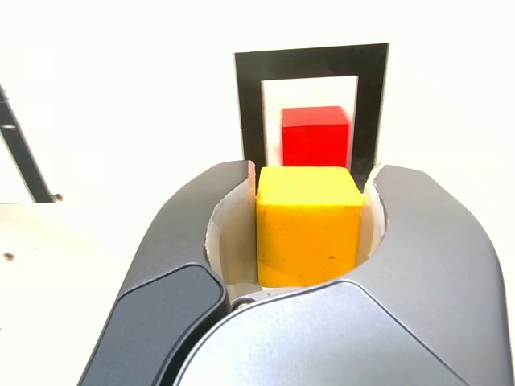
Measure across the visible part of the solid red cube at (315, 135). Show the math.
True size ≈ 3.9 cm
Edges: (282, 135), (348, 136)
Apparent size = sqrt((348 - 282)^2 + (136 - 135)^2) = 66 px
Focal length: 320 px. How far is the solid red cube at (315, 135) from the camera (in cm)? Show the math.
Distance from the camera = focal length * true size / apparent size = 320 * 3.9 / 66 = 18.9 cm
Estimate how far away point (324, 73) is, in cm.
20.5
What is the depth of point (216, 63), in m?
0.207
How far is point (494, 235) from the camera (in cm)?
25.7
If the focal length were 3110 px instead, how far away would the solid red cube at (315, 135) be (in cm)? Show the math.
Distance from the camera = focal length * true size / apparent size = 3110 * 3.9 / 66 = 183.8 cm
